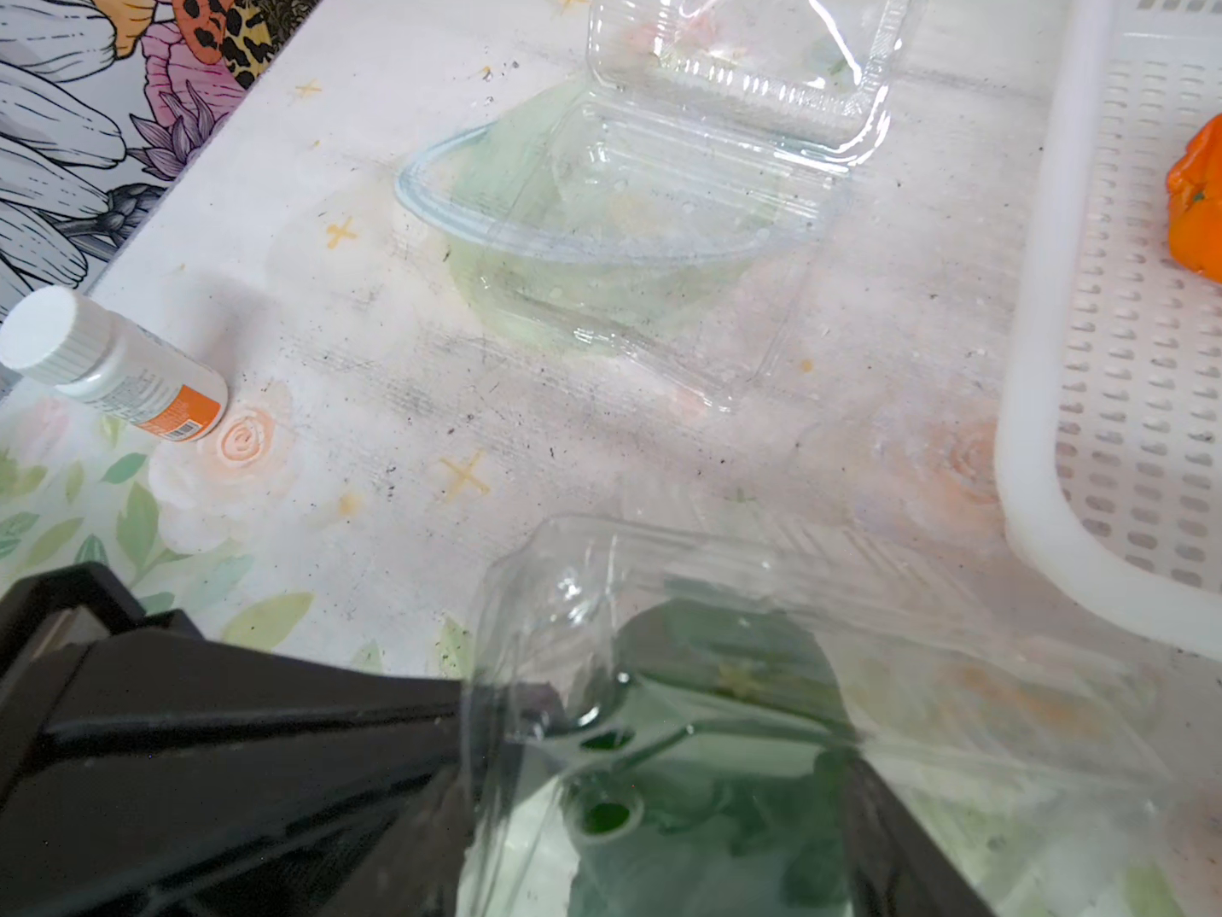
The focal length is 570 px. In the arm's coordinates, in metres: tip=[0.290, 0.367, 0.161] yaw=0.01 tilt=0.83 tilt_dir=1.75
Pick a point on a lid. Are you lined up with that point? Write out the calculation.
Lid: at (58, 328)
Going straight down, the gripper lands at: (717, 727)
Error right in the image ≈ -0.274 m
Error up in the image ≈ 0.148 m
Image right, in the arm's axes = (cos(yaw), sin(yaw)) = (cos(0.01), sin(0.01)) = (1.000, 0.010)
Image up, in the arm's axes = (-sin(yaw), cos(yaw)) = (-0.010, 1.000)
Move = error right · image right + error up · image up = -0.274 · (1.000, 0.010) + 0.148 · (-0.010, 1.000) = (-0.275, 0.145) m
Goal = tip + move = (0.290, 0.367) + (-0.275, 0.145) = (0.015, 0.512) m
Length of the move = √((-0.275)² + 0.145²) = 0.311 m
Lined up (within 0.02 m)? 0.311 ≥ 0.02, so no
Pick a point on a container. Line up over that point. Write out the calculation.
Container: at (632, 211)
Going straight down, the gripper lands at: (717, 727)
Error right in the image ≈ -0.040 m
Error up in the image ≈ 0.246 m
Image right, in the arm's axes = (cos(yaw), sin(yaw)) = (cos(0.01), sin(0.01)) = (1.000, 0.010)
Image up, in the arm's axes = (-sin(yaw), cos(yaw)) = (-0.010, 1.000)
Move = error right · image right + error up · image up = -0.040 · (1.000, 0.010) + 0.246 · (-0.010, 1.000) = (-0.042, 0.246) m
Goal = tip + move = (0.290, 0.367) + (-0.042, 0.246) = (0.248, 0.613) m
Length of the move = √((-0.042)² + 0.246²) = 0.250 m
Lined up already (within 0.02 m)? 0.250 ≥ 0.02, so no
